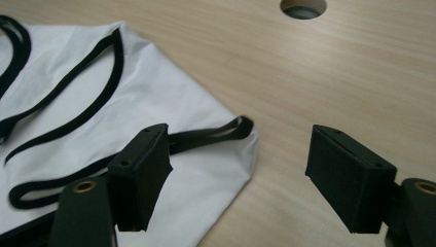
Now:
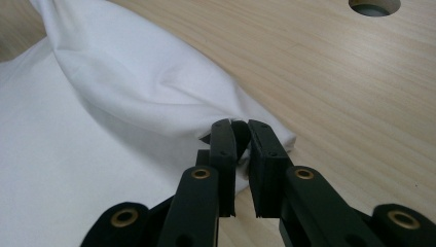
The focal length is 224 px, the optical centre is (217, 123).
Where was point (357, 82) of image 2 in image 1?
[297, 89]
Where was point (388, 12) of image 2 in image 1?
[318, 13]
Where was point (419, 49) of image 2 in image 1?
[348, 49]
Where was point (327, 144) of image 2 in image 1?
[275, 161]
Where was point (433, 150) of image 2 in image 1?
[372, 150]
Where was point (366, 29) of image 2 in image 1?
[300, 32]
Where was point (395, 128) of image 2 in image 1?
hidden
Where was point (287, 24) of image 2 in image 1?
[223, 35]
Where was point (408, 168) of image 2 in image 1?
hidden
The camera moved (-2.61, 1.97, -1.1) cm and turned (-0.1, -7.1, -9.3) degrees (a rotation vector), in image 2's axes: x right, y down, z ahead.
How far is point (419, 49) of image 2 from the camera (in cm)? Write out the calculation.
Match in image 1: (348, 49)
Lens distortion: small
With the camera's turn undone = (348, 49) rotated by (0.1, 7.1, 9.3) degrees = (400, 68)
Disparity in x = 400 − 419 = -19 px
Pixels from centre = 400 − 217 = 183 px
Depth = (focal length × move right − pixels from centre × move ahead) / disparity = (224 × (-2.61) − 183 × (-1.1)) / (-19) = (-584.64 − (-201.3)) / (-19) = -383.34 / (-19) = 20.2 cm
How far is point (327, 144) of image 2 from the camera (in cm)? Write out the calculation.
Match in image 1: (275, 161)
Lens distortion: small
With the camera's turn undone = (275, 161) rotated by (0.1, 7.1, 9.3) degrees = (298, 174)
Disparity in y = 174 − 144 = 30 px
Pixels from centre = 174 − 123 = 51 px
Depth = (focal length × move down − pixels from centre × move ahead) / disparity = (224 × 1.97 − 51 × (-1.1)) / 30 = (441.28 − (-56.1)) / 30 = 497.38 / 30 = 16.6 cm
